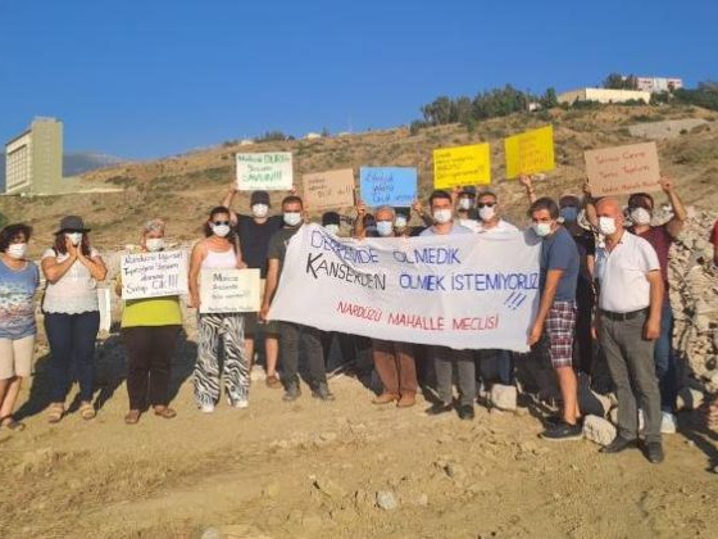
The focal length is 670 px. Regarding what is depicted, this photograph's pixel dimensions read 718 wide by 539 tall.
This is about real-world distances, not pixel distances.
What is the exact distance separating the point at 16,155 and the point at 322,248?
57699mm

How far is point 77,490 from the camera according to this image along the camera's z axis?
17.1ft

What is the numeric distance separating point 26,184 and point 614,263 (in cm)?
5544

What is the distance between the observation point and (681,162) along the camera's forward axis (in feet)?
86.8

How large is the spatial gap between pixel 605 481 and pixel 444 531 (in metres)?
1.37

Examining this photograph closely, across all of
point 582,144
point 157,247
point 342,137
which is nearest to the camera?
point 157,247

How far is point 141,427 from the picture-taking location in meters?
6.44

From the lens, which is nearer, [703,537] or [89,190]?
[703,537]

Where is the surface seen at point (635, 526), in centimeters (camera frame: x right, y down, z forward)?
(178, 166, 436)

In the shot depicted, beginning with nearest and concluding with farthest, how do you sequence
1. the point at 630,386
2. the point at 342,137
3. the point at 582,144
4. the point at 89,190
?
1. the point at 630,386
2. the point at 582,144
3. the point at 89,190
4. the point at 342,137

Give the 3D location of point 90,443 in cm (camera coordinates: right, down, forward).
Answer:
(-245, 158, 612)

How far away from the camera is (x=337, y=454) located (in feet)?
18.7

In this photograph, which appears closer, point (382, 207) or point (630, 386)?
point (630, 386)

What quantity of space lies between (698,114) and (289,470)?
160 feet

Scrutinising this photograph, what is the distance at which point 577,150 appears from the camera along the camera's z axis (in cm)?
3230

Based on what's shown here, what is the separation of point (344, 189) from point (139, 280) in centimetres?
298

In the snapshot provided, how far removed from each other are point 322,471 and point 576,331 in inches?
110

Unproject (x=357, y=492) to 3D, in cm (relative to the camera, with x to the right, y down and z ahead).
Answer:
(-1, 162, 491)

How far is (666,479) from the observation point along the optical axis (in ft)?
16.2

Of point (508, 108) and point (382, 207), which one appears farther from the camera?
point (508, 108)

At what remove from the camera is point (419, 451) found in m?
5.63

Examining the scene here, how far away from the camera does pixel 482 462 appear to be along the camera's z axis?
537 centimetres

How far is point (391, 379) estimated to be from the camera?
22.8 feet
